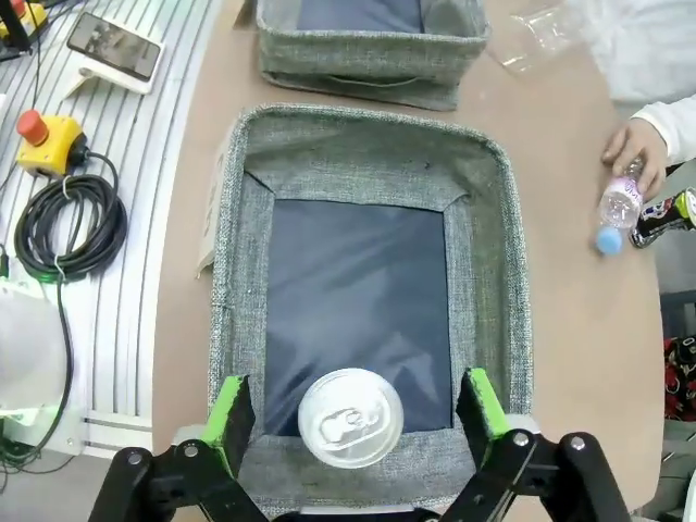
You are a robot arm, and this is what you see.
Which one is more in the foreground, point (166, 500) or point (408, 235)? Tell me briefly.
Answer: Point (166, 500) and point (408, 235) differ in depth, and the closer of them is point (166, 500).
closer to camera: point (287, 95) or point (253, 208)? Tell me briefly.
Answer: Between point (253, 208) and point (287, 95), the nearer to the camera turns out to be point (253, 208).
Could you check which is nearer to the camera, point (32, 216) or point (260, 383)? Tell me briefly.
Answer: Between point (32, 216) and point (260, 383), the one that comes first in depth is point (260, 383).
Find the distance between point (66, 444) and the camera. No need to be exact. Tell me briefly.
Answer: The z-distance from the camera to point (66, 444) is 35 cm.
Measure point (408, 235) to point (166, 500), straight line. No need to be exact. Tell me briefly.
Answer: Measured in 3D, the distance from point (408, 235) to point (166, 500) is 31 cm.
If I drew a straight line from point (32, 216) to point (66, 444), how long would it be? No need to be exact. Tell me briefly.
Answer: Between point (32, 216) and point (66, 444), the distance is 29 cm.
